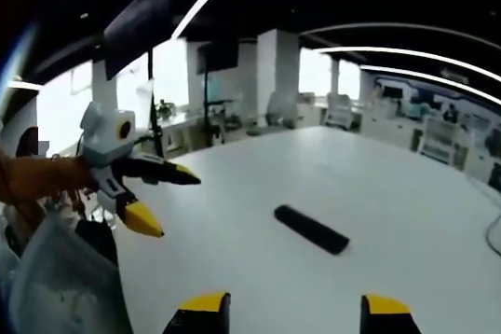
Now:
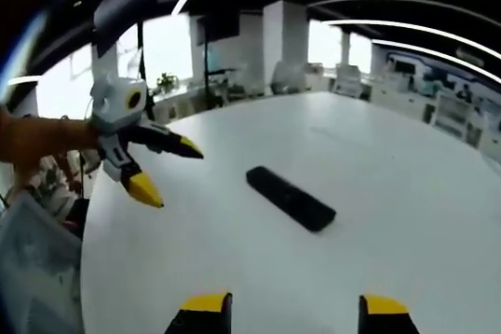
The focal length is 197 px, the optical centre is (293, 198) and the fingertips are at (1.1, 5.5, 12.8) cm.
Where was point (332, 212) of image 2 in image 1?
[345, 239]
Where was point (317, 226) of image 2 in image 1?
[334, 250]
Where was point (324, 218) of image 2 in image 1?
[339, 244]
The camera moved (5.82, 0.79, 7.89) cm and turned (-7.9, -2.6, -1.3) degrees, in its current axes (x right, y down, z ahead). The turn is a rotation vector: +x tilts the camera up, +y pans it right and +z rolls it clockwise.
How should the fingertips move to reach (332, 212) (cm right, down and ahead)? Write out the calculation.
Same point in image 1: (345, 239)
Lens distortion: too large to triangulate
Depth by eye ≈ 23.6 cm
Right of the camera = (x - centre x) × depth / focal length = (332 - 293) × 23.6 / 197 = 4.7 cm
Down from the camera = (y - centre y) × depth / focal length = (212 - 198) × 23.6 / 197 = 1.7 cm
From the fingertips = (right, down, depth) - fingertips = (4.7, 1.7, 23.6) - (1.1, 5.5, 12.8) = (3.6, -3.8, 10.8) cm
If I closed now, would that point be between the fingertips? no
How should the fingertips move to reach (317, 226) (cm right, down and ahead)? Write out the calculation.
Same point in image 1: (334, 250)
Lens distortion: too large to triangulate
Depth by eye ≈ 22.3 cm
Right of the camera = (x - centre x) × depth / focal length = (317 - 293) × 22.3 / 197 = 2.7 cm
Down from the camera = (y - centre y) × depth / focal length = (226 - 198) × 22.3 / 197 = 3.2 cm
From the fingertips = (right, down, depth) - fingertips = (2.7, 3.2, 22.3) - (1.1, 5.5, 12.8) = (1.6, -2.3, 9.5) cm
If I closed now, would that point be between the fingertips? no
